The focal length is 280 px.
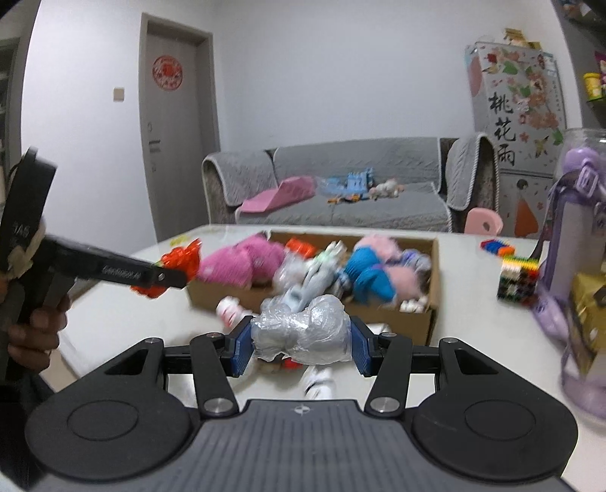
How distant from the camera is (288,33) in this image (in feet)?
5.524

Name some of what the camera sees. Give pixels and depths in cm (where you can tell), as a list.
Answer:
- purple bottle (579,265)
- worktop (473,340)
- grey sofa (341,189): 164.1 cm
- block cube (517,280): 27.1 cm

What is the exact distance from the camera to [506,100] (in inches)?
37.40

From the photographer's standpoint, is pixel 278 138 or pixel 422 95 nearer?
pixel 422 95

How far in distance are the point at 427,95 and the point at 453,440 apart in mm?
2015

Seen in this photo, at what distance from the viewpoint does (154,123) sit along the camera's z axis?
65.48 inches

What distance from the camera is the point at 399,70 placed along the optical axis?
1.520 meters

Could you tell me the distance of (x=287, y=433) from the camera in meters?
0.048

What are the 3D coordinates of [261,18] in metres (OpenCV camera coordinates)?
(-0.332, -1.992, 1.695)

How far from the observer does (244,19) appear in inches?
68.55

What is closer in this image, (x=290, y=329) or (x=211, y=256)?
(x=290, y=329)

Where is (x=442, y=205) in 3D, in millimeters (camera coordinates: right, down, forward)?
(654, -244, 1180)

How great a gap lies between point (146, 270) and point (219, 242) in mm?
517

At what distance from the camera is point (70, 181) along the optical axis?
1123 millimetres

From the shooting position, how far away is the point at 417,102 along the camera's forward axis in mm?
1557

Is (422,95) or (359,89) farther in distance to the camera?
(359,89)

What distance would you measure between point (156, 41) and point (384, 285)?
7.824 feet

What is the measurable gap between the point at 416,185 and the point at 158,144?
5.812ft
